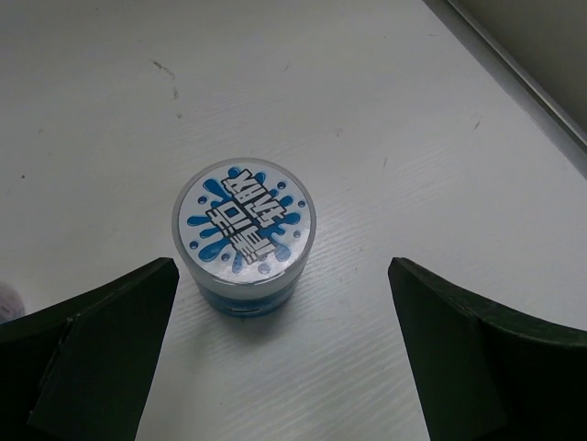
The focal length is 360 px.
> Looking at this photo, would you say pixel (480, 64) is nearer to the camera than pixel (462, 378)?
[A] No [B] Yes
[A] No
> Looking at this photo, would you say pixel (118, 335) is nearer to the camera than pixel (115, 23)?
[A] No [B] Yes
[B] Yes
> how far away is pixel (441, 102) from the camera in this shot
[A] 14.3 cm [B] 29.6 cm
[B] 29.6 cm
